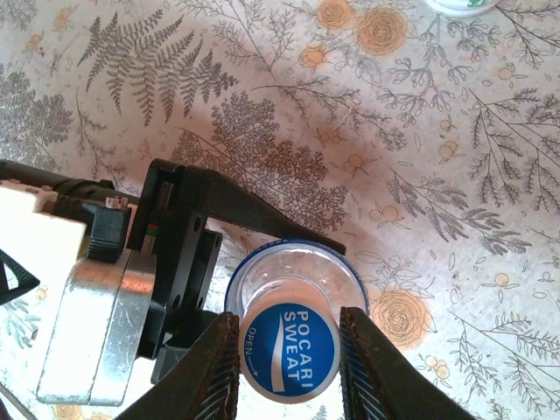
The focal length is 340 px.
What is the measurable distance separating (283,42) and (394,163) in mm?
134

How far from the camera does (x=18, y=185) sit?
9.8cm

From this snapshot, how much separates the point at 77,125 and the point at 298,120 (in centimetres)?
20.5

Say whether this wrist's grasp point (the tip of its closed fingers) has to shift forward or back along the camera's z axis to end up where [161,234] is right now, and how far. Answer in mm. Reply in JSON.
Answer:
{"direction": "forward", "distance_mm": 58}

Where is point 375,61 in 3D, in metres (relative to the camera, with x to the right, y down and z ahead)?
(0.073, -0.118, 0.263)

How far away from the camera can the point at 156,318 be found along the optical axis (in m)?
0.159

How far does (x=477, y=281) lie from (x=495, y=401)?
8.3 cm

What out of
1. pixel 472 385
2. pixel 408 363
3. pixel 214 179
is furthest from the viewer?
pixel 472 385

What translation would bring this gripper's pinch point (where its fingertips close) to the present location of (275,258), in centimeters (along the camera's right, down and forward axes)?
(-0.5, -1.3, 5.0)

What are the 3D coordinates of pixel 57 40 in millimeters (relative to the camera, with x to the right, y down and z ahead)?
(-213, -164, 321)

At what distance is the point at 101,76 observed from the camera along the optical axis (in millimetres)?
309

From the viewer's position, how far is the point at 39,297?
0.307m

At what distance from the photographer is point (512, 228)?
238 mm

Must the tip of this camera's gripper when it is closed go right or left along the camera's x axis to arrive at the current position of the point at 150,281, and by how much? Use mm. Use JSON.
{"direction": "left", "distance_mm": 41}

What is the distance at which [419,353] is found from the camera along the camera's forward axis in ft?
0.802

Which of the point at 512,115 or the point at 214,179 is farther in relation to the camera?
the point at 512,115

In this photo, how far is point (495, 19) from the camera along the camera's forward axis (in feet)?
0.816

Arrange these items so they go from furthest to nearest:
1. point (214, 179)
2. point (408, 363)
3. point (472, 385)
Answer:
point (472, 385) → point (214, 179) → point (408, 363)

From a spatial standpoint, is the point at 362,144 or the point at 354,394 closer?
the point at 354,394

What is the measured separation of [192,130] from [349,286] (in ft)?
0.671

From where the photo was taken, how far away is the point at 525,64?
243 mm

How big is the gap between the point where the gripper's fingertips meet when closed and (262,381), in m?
0.016

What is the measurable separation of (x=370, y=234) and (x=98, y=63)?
0.286 metres

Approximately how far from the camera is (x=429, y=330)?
244 millimetres

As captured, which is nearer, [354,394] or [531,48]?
[354,394]

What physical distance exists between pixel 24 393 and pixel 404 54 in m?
0.434

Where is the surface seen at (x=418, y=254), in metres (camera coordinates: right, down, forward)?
(0.101, 0.030, 0.249)
